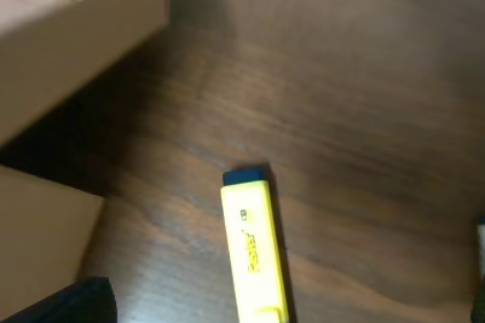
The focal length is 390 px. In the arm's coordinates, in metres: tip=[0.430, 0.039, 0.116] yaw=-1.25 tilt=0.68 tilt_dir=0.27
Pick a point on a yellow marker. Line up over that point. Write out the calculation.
Yellow marker: pixel (253, 248)
Spot straight below the gripper: (282, 280)
Error right in the image: about -0.016 m
Error up in the image: about 0.016 m
Image right, in the arm's axes = (cos(yaw), sin(yaw)) = (cos(-1.25), sin(-1.25)) = (0.315, -0.949)
Image up, in the arm's axes = (-sin(yaw), cos(yaw)) = (0.949, 0.315)
Move = error right * image right + error up * image up = -0.016 * (0.315, -0.949) + 0.016 * (0.949, 0.315) = (0.010, 0.020) m
New position = tip + move = (0.430, 0.039) + (0.010, 0.020) = (0.440, 0.059) m
Length of the move = sqrt(0.010^2 + 0.020^2) = 0.022 m
Already lined up (within 0.02 m)? 0.022 >= 0.02, so no
